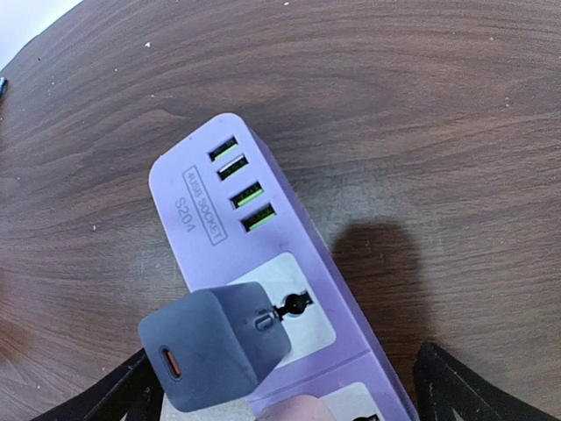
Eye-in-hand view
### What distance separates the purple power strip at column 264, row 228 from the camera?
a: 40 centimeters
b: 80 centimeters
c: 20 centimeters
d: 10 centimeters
d: 10 centimeters

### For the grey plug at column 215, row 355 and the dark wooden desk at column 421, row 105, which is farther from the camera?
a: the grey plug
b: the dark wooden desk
b: the dark wooden desk

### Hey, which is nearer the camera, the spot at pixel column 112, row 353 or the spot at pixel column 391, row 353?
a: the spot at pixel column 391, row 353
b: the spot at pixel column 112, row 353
a: the spot at pixel column 391, row 353

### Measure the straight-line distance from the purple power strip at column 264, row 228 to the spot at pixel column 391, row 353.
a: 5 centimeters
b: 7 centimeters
b: 7 centimeters

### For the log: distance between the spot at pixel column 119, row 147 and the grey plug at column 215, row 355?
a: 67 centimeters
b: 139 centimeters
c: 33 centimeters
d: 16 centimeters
d: 16 centimeters

